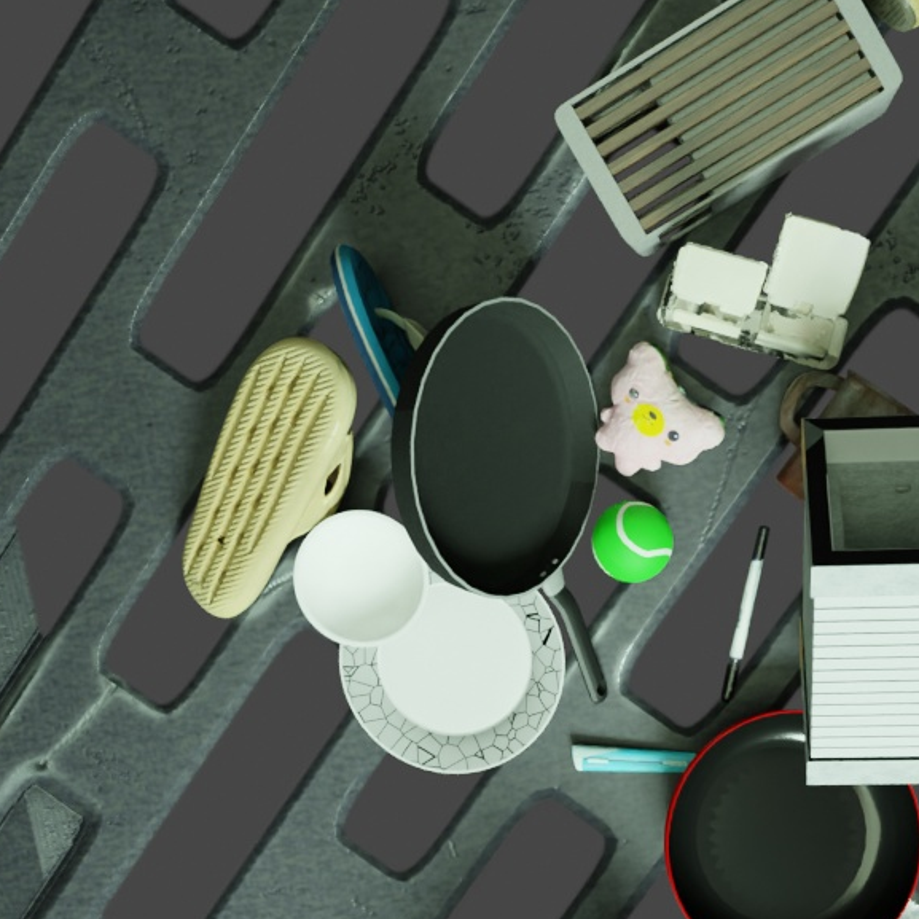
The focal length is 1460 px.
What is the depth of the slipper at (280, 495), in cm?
118.8
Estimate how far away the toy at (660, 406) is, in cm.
116.8
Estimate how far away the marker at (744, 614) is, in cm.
120.1
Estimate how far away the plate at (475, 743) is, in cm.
122.2
